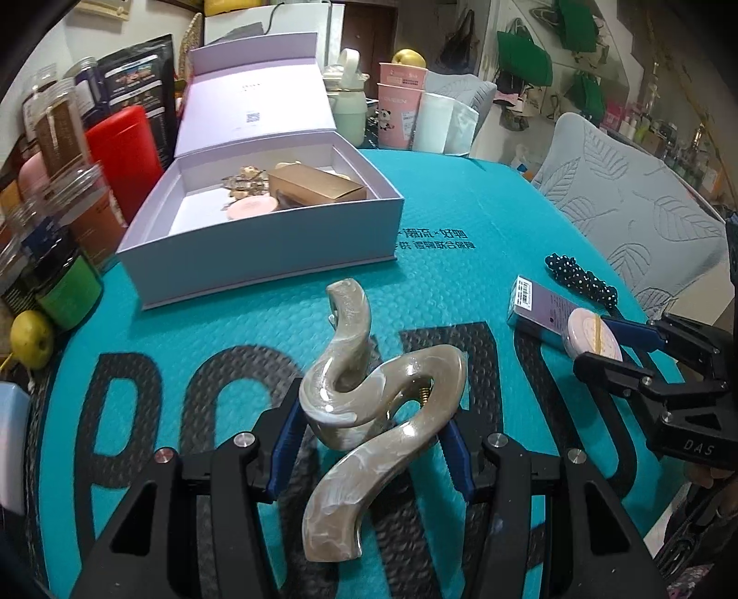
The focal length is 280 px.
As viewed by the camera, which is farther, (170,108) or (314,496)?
(170,108)

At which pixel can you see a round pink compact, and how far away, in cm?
(251, 207), 23.7 cm

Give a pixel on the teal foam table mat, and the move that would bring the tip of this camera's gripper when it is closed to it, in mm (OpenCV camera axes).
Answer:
(460, 221), offset (106, -138, 168)

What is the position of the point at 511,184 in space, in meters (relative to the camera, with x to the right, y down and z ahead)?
(0.241, -0.215, 0.397)

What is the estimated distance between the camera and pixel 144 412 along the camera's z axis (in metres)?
0.13

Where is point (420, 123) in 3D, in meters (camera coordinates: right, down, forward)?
(0.095, -0.337, 0.420)

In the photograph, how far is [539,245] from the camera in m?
0.29

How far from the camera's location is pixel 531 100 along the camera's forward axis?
135.9 cm

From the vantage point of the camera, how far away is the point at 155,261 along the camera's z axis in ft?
0.52

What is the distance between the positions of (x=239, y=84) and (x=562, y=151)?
61.4 cm

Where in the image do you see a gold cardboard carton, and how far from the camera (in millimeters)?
(318, 186), 237 millimeters

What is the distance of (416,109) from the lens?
1.320ft

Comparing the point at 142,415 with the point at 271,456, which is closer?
the point at 271,456

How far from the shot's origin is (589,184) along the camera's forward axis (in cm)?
37.1

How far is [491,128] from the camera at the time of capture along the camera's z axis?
1623 millimetres

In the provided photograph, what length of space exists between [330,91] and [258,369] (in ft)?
1.43

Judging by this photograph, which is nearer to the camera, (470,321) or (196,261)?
(196,261)

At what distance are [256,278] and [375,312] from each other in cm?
9.4

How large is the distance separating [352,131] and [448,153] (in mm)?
183

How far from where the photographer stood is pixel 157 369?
149 mm

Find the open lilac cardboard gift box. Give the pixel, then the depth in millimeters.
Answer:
(258, 272), 201 millimeters
